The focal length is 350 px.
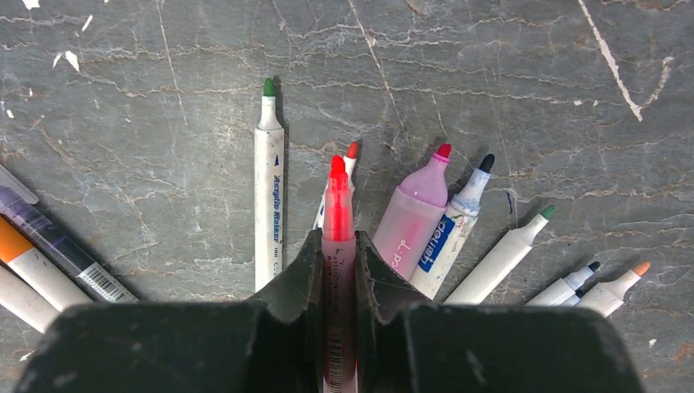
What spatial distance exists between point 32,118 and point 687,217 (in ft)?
0.990

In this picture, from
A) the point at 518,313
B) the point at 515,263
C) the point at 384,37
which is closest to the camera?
the point at 518,313

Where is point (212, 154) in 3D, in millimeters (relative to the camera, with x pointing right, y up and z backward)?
(-61, 20, -161)

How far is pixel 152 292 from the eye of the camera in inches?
7.45

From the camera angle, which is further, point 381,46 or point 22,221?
point 22,221

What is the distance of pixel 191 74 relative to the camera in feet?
0.489

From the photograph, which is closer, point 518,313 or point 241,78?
point 518,313

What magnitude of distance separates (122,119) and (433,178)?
0.140 metres

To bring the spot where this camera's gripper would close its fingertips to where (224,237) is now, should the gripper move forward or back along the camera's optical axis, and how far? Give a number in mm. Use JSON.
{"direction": "forward", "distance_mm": 26}

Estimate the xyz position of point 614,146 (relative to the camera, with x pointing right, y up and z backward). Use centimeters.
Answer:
(11.6, 2.2, -15.1)

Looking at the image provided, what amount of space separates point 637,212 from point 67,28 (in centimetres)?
26.1

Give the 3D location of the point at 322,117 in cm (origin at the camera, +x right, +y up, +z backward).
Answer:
(-1.0, 3.5, -15.3)

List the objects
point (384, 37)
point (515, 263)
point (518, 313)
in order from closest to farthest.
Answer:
point (518, 313)
point (384, 37)
point (515, 263)

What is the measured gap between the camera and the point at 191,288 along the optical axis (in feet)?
0.613

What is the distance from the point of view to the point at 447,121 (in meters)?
0.151

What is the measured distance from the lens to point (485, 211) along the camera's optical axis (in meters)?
0.164

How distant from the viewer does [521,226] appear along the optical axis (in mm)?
166

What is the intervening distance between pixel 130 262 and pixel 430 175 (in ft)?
0.518

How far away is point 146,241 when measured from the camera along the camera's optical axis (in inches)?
7.02

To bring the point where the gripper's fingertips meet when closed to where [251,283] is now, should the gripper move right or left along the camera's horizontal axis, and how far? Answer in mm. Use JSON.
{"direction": "left", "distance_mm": 47}

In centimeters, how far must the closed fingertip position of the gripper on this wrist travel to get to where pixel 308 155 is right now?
4.0

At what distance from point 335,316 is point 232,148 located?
0.092 m

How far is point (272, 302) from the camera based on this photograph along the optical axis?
7.6cm

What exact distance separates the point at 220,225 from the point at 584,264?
17.9 cm

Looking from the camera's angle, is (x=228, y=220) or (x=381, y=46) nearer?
(x=381, y=46)

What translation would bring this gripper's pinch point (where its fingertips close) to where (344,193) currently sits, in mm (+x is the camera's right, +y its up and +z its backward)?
(1, 18, 36)

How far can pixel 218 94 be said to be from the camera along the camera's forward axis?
15.2cm
